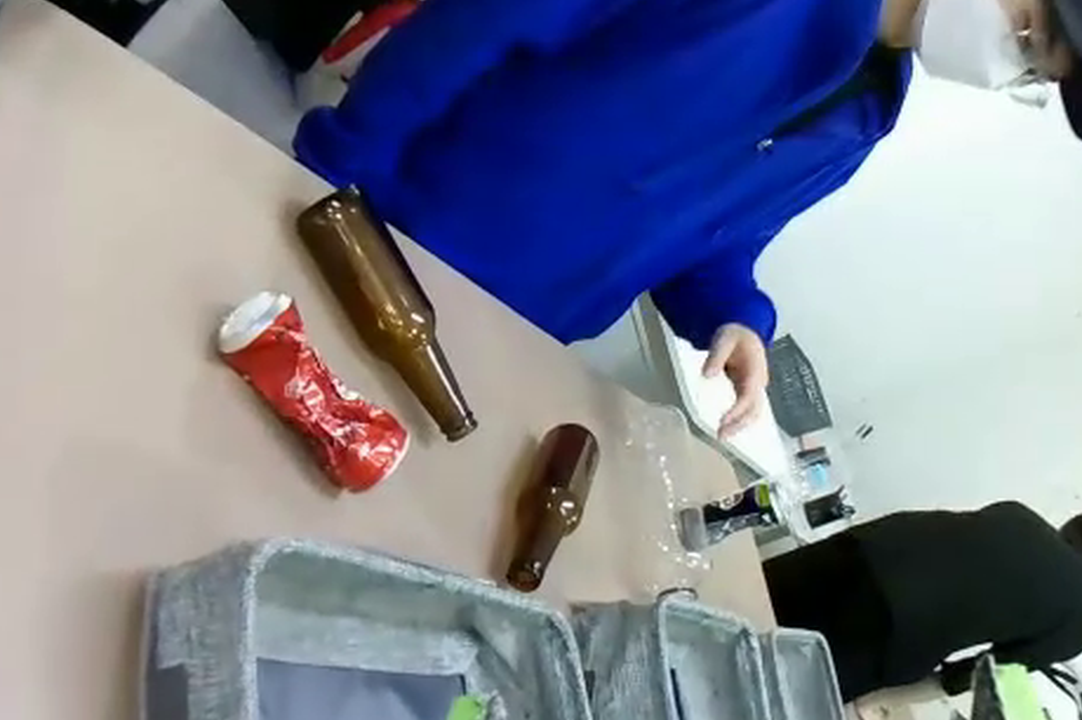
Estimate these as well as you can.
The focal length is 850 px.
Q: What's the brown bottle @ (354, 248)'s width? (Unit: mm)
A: 50 mm.
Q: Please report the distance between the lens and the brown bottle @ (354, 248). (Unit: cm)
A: 53.9 cm.
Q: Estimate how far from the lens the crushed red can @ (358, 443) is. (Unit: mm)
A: 479 mm.
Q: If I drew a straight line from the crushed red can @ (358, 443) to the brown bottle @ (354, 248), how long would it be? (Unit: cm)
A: 14.7 cm.
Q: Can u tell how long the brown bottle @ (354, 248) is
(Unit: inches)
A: 7.6 in.
